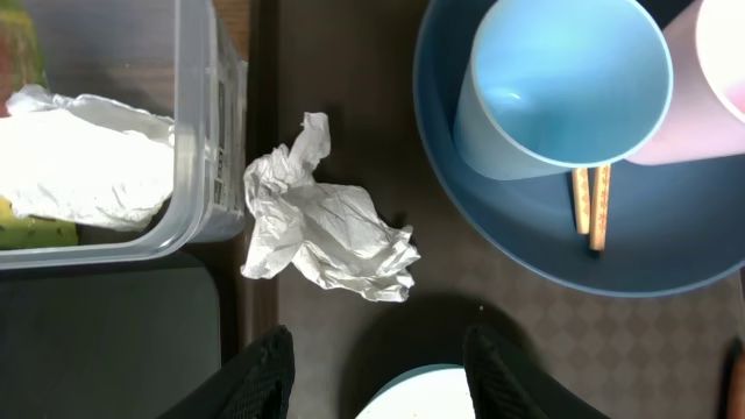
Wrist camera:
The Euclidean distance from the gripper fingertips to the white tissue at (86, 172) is 17.6 centimeters.
